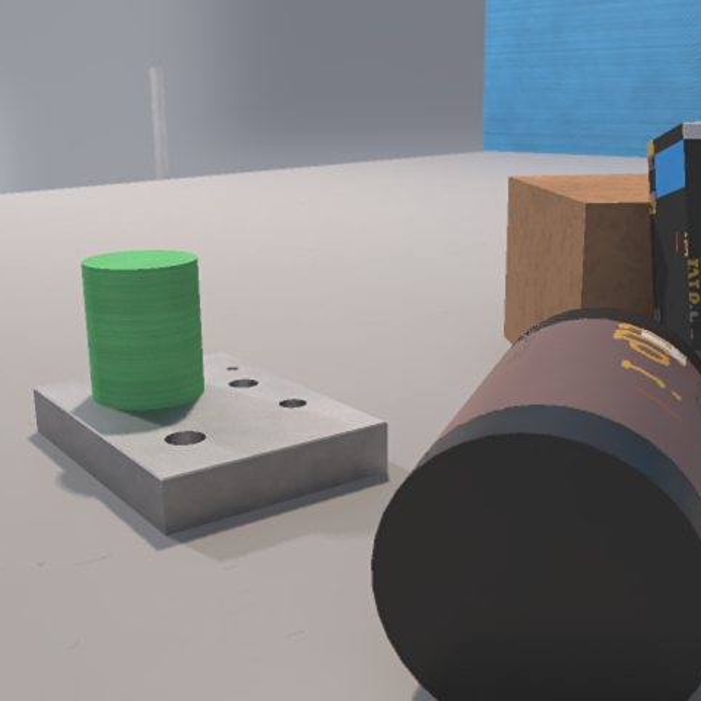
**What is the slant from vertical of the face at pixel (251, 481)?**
0°.

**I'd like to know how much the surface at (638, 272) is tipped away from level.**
90°.

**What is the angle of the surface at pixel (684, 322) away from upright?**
1°.

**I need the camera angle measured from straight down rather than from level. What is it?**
75°.

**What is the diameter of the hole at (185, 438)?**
12 mm.

